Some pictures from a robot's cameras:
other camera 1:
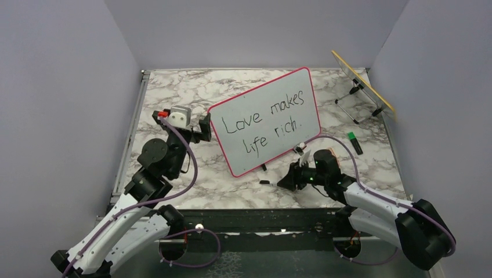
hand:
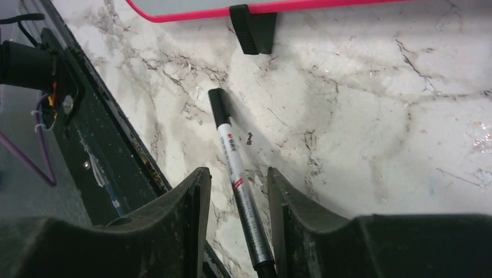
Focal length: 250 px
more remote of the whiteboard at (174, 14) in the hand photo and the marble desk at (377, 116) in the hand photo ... The whiteboard
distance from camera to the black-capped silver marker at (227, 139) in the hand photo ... 177 mm
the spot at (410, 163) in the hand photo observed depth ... 129 mm
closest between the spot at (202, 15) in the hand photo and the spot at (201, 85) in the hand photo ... The spot at (202, 15) in the hand photo
